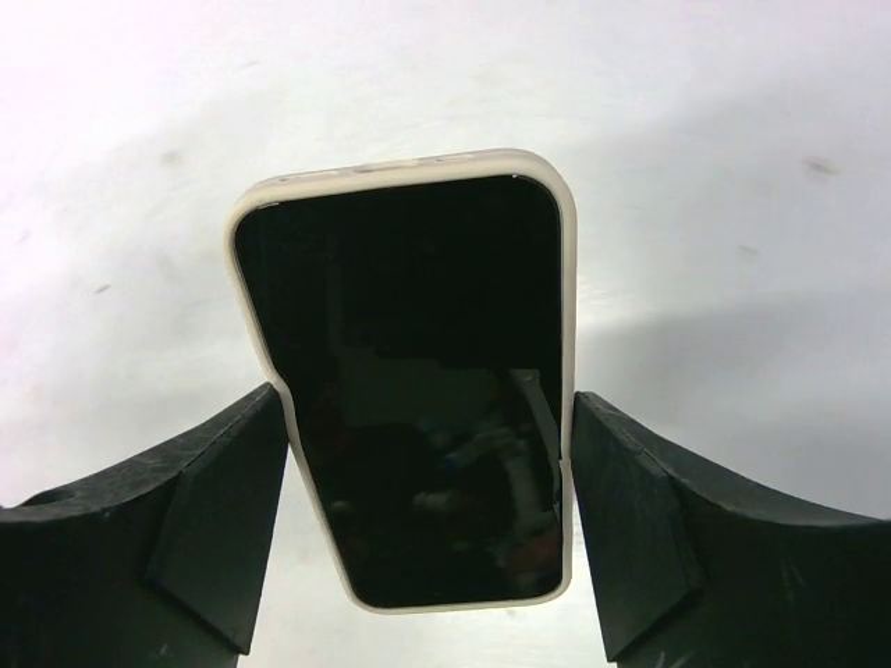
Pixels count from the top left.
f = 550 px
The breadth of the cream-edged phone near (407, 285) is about 7.0 centimeters.
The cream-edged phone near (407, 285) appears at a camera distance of 11.9 centimeters.
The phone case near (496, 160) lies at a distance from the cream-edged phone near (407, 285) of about 3.2 centimeters.
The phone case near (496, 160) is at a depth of 10.7 centimeters.
